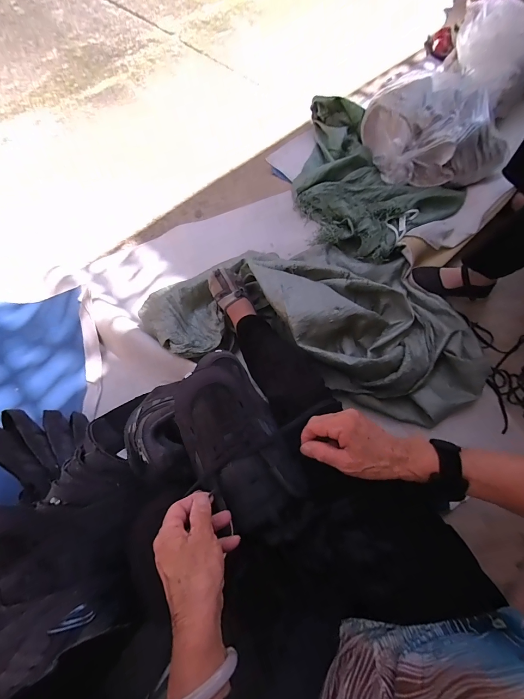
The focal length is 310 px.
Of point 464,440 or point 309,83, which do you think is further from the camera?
point 309,83

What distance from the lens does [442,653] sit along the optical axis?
28.5 centimetres

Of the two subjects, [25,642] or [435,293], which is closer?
[25,642]

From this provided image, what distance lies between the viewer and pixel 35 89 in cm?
135.7

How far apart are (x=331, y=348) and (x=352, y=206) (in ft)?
1.61

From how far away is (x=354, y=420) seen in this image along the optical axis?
1.157 ft

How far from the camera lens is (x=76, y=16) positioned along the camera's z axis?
5.406 ft

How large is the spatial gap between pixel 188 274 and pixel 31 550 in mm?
712

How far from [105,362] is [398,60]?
1.99m

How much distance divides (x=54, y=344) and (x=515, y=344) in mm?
1287

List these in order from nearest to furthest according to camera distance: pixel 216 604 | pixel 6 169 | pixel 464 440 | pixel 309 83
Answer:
pixel 216 604 < pixel 464 440 < pixel 6 169 < pixel 309 83

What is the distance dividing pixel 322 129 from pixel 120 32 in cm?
125.4

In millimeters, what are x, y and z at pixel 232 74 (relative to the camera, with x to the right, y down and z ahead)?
(-135, -1269, 1442)

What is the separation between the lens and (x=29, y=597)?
385mm

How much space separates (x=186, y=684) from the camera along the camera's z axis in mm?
227

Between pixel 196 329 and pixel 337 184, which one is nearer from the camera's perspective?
pixel 196 329

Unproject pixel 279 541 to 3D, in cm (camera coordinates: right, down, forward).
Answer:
(2.2, 24.8, 40.3)

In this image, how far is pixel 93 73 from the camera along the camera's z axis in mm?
1412

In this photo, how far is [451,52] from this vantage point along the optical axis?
1442 mm

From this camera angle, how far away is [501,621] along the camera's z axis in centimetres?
33.3

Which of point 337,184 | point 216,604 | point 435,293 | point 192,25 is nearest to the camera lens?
point 216,604

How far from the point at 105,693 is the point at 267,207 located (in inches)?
44.66

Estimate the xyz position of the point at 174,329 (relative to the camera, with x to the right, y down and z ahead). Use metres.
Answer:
(-0.213, -0.050, 0.758)
